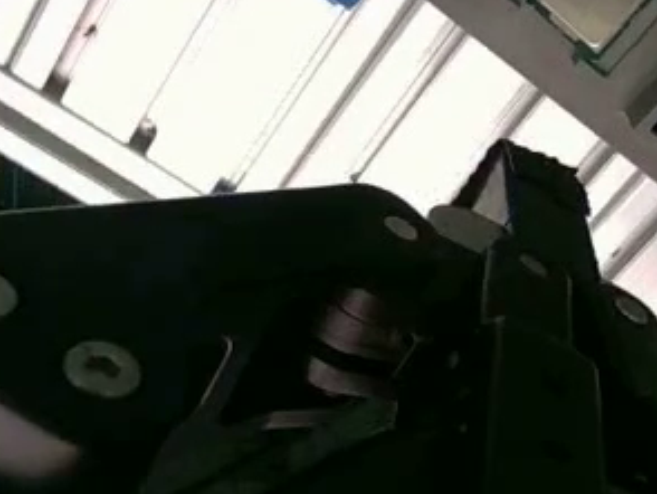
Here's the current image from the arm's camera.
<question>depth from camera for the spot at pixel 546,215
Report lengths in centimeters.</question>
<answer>14.4 centimetres.</answer>
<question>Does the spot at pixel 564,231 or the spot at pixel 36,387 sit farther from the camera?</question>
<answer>The spot at pixel 564,231.</answer>
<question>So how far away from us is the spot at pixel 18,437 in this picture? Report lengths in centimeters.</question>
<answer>7.2 centimetres.</answer>
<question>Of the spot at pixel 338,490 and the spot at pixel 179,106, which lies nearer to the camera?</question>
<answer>The spot at pixel 338,490.</answer>
